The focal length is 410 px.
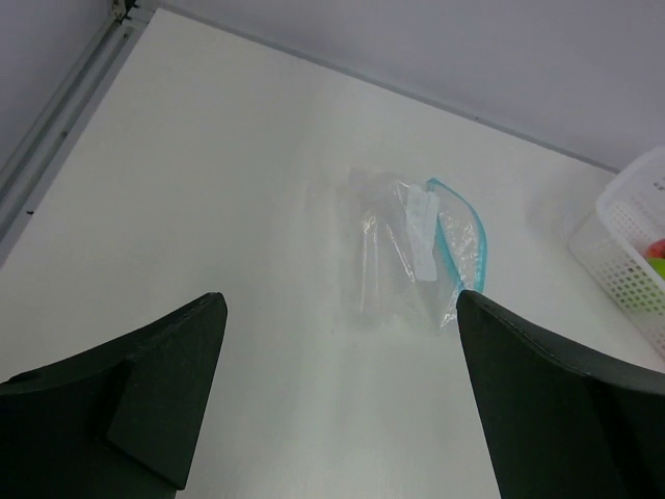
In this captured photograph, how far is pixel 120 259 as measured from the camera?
1.457 feet

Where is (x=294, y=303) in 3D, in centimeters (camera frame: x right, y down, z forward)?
(-5.1, 6.2, 47.9)

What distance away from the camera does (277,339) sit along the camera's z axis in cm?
45.5

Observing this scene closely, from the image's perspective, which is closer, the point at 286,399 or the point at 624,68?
the point at 286,399

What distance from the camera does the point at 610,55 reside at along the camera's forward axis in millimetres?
596

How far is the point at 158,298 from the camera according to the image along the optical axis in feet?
1.436

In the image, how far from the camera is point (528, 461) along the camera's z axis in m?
0.094

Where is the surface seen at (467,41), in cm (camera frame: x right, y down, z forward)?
(19.7, -31.9, 61.4)

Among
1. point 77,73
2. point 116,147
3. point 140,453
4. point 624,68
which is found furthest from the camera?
point 624,68

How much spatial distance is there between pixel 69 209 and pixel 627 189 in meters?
0.850

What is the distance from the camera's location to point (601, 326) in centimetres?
59.3

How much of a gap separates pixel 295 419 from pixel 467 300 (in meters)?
0.339

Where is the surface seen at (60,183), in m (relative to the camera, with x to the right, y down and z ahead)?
(-0.318, -0.077, 0.461)

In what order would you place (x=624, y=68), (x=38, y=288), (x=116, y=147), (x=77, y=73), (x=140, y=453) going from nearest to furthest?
(x=140, y=453) < (x=38, y=288) < (x=116, y=147) < (x=77, y=73) < (x=624, y=68)

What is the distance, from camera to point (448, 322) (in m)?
0.525

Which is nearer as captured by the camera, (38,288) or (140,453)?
(140,453)

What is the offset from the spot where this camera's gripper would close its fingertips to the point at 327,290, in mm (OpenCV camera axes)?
(-13, 30, 348)

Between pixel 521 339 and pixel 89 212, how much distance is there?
48.9 centimetres

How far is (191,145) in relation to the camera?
53.1 centimetres

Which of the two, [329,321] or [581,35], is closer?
[329,321]

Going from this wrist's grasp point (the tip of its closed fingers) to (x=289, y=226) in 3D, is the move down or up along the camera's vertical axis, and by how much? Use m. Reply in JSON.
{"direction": "up", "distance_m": 0.050}

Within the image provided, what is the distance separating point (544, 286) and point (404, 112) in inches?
13.78

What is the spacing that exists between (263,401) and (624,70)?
69.9 cm

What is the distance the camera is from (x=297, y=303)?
48.0 cm

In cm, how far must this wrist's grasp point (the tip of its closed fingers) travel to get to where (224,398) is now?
31.9

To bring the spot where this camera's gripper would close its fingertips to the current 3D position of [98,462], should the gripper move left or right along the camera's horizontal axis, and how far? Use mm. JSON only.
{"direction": "left", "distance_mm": 45}

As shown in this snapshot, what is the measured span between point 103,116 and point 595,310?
2.427 feet
